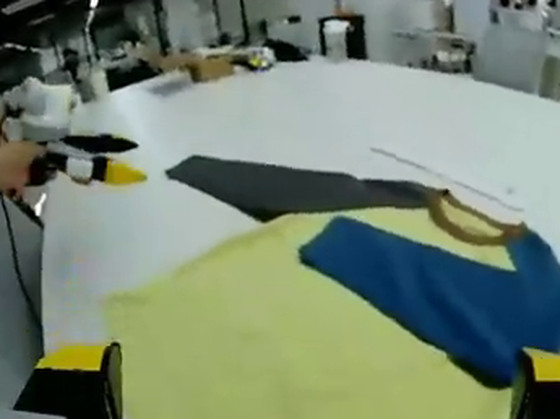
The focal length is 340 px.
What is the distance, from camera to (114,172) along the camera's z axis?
0.371 metres

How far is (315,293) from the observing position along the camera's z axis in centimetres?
32.8

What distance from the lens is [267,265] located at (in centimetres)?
37.2

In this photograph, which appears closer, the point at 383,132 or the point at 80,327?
the point at 80,327

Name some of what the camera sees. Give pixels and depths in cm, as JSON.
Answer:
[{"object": "yellow T-shirt", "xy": [292, 375], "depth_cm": 25.6}, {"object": "brown collar", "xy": [476, 216], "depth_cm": 37.7}]

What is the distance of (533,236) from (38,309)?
625mm

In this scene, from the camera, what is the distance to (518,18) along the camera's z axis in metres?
1.626

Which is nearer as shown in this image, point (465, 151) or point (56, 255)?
point (56, 255)

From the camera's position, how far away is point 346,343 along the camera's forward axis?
0.899 feet

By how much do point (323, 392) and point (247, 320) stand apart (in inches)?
4.07

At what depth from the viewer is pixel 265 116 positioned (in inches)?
32.03

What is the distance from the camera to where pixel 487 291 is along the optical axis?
279 millimetres

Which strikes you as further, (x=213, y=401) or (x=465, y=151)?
(x=465, y=151)

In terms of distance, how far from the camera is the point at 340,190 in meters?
0.474

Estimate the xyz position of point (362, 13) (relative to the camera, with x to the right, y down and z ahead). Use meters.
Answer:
(0.694, -1.699, 2.586)

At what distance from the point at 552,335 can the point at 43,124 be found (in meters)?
0.563

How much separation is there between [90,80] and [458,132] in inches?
63.91

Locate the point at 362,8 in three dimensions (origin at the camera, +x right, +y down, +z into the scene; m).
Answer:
(0.688, -1.731, 2.554)
